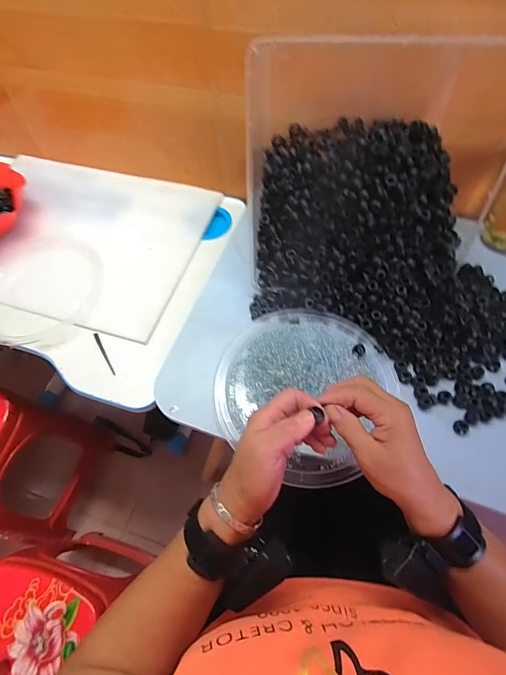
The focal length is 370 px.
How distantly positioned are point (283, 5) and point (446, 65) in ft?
0.76

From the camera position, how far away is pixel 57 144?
2.764 feet

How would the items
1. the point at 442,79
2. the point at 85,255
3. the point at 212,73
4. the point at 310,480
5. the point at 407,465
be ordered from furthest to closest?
the point at 85,255 > the point at 212,73 > the point at 442,79 > the point at 310,480 > the point at 407,465

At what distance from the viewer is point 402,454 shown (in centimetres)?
32.6

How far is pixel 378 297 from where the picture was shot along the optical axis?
521mm

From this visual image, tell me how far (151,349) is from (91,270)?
21.1 cm

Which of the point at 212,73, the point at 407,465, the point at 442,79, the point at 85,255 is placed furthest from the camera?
the point at 85,255

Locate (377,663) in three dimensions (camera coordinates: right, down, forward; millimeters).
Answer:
(83, 217, 245)

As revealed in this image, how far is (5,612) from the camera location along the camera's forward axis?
2.063ft

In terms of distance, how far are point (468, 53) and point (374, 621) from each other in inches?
24.74

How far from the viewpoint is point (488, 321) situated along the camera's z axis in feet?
1.67

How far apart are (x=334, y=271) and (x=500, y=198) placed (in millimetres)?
288

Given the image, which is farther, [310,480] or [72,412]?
[72,412]

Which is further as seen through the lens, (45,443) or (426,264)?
(45,443)

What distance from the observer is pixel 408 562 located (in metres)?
0.32

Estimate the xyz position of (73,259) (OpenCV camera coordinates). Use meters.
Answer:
(-0.343, -0.150, 0.704)

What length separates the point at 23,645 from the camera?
601 mm

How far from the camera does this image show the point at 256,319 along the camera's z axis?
54.3 centimetres

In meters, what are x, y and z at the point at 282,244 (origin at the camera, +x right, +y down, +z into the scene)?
(0.043, -0.136, 0.539)

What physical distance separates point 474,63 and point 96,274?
648mm

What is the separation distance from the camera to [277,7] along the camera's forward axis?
494mm

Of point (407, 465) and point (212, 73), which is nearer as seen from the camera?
point (407, 465)

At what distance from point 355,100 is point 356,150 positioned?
0.06 meters
